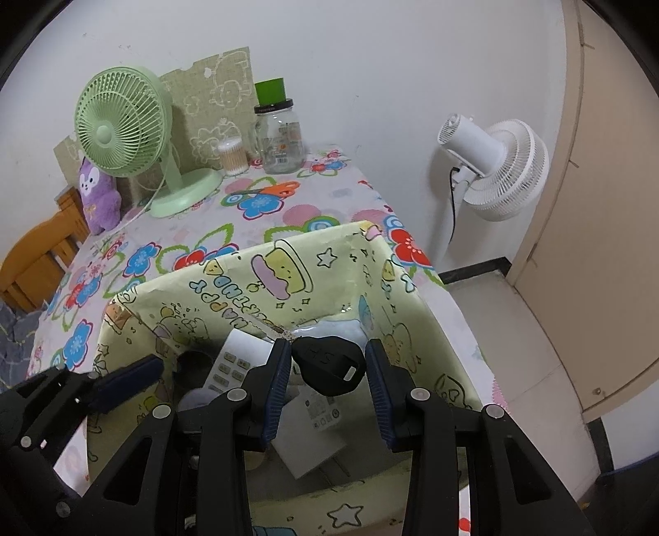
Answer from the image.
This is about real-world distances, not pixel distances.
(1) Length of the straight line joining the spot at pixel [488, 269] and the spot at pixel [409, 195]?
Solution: 76.0 cm
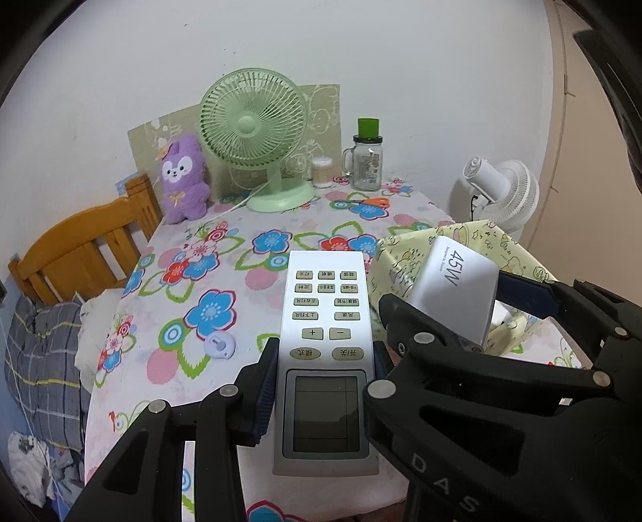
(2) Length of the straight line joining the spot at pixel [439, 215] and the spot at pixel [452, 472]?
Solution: 54.9 cm
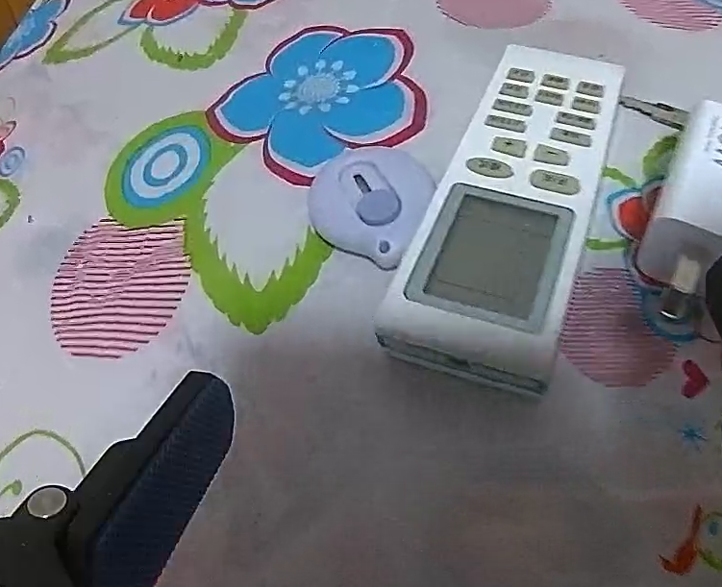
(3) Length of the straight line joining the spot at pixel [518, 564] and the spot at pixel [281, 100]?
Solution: 18.2 cm
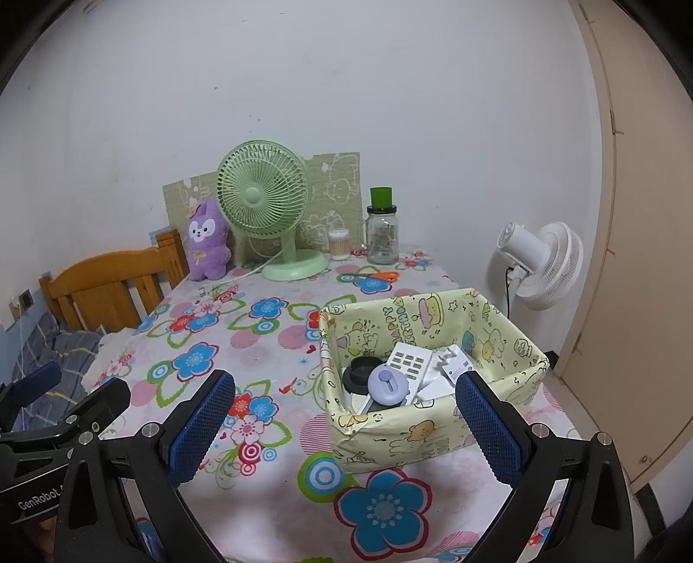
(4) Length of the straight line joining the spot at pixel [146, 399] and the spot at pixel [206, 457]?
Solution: 15.8 cm
